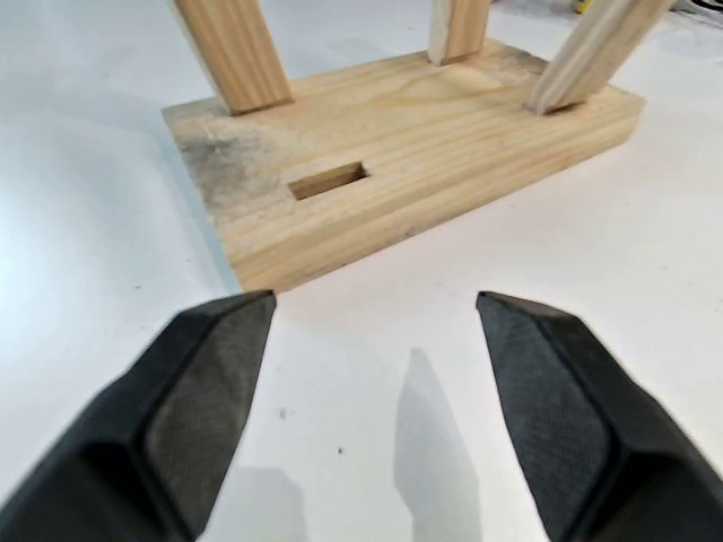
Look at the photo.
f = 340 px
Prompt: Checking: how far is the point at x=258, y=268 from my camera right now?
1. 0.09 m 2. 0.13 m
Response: 2. 0.13 m

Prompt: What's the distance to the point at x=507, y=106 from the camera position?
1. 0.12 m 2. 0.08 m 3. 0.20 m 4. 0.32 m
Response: 3. 0.20 m

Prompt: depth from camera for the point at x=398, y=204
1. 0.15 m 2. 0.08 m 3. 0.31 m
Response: 1. 0.15 m

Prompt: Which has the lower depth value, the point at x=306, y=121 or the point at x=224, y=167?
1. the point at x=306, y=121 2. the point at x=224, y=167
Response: 2. the point at x=224, y=167

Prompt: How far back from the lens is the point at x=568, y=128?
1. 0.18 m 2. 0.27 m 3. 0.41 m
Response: 1. 0.18 m

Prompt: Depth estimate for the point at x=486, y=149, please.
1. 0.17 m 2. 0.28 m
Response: 1. 0.17 m

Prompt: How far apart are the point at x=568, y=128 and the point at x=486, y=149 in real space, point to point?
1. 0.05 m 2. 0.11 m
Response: 1. 0.05 m

